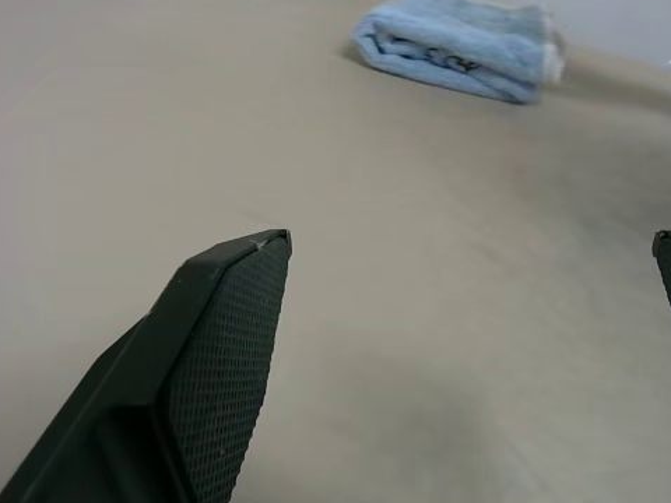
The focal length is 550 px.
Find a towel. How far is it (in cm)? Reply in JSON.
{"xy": [435, 37], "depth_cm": 39.6}
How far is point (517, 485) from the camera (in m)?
0.144
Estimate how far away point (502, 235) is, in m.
0.248
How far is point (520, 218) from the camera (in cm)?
26.3
